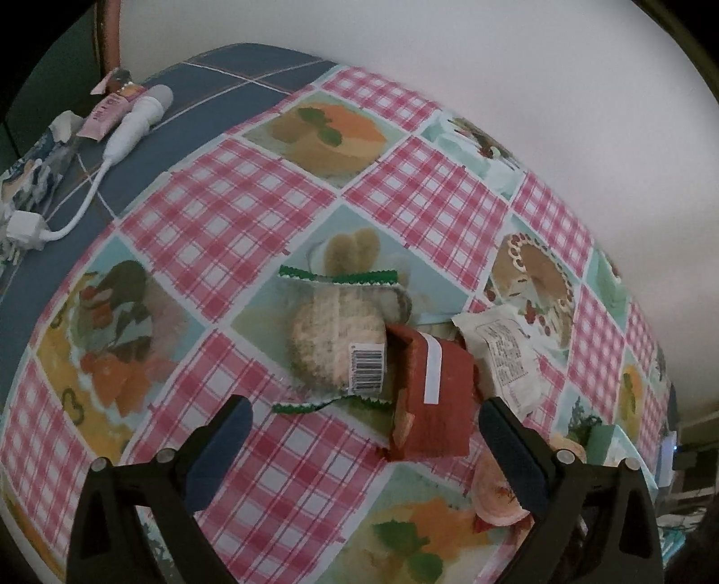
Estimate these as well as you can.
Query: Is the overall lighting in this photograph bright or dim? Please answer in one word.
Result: Dim
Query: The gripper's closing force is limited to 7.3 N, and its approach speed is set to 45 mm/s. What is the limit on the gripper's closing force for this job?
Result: The gripper's closing force is limited to 7.3 N.
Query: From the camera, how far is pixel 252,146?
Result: 19.0 cm.
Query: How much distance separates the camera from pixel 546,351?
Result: 20.1 cm.
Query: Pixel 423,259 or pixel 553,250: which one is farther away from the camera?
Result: Pixel 553,250.
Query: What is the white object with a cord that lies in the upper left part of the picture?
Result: It appears to be a white electrical device with a rounded end and a cord attached.
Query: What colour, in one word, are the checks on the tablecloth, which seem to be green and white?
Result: Pink
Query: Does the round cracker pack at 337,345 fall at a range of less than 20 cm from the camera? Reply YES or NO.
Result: YES.
